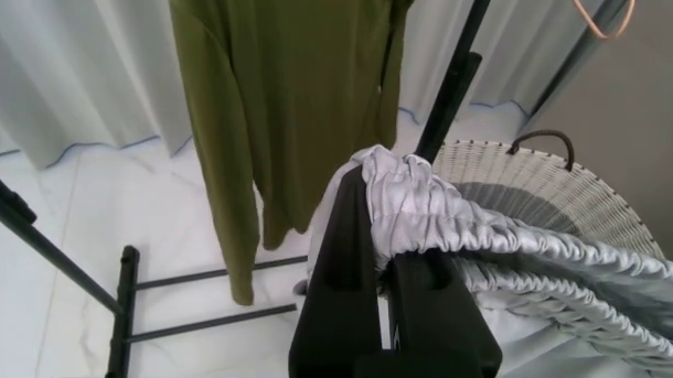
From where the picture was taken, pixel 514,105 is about 65.4 inches away.
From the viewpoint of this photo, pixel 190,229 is 43.8 inches away.
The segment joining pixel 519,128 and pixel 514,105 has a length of 5.8 inches.
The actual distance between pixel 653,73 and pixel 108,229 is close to 67.7 inches.
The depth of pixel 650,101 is 42.5 inches.
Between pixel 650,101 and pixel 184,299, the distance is 59.2 inches.
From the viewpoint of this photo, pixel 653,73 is 41.7 inches away.
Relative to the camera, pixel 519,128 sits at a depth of 62.3 inches.
